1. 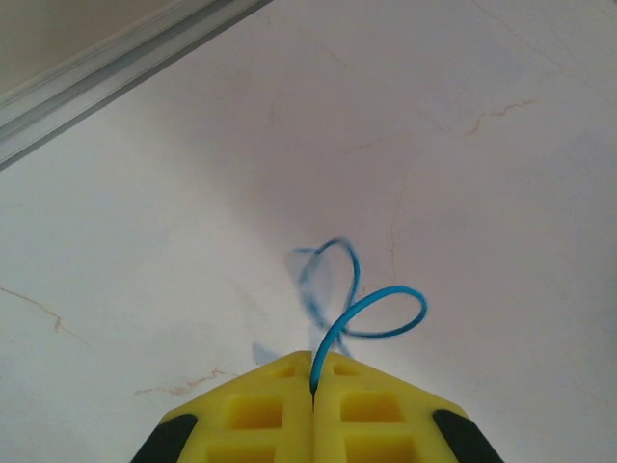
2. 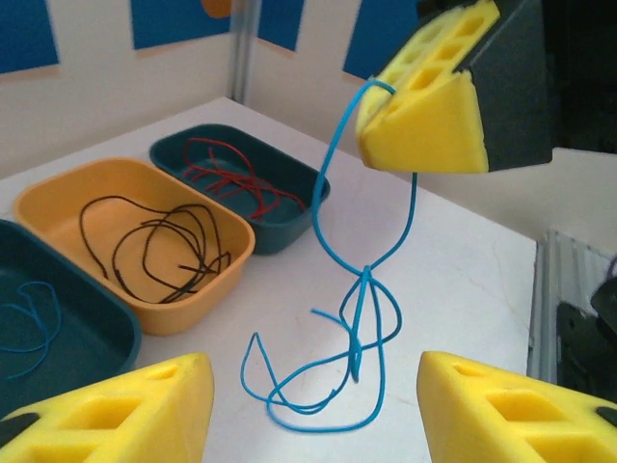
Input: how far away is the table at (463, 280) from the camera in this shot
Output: ~0.550 m
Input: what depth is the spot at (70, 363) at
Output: ~0.344 m
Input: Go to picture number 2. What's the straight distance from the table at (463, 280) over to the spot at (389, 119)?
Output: ~0.483 m
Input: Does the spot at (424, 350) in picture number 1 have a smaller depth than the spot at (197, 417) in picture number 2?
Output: No
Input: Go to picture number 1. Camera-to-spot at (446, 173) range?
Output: ~0.287 m
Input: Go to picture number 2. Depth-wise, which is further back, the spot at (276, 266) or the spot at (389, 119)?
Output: The spot at (276, 266)
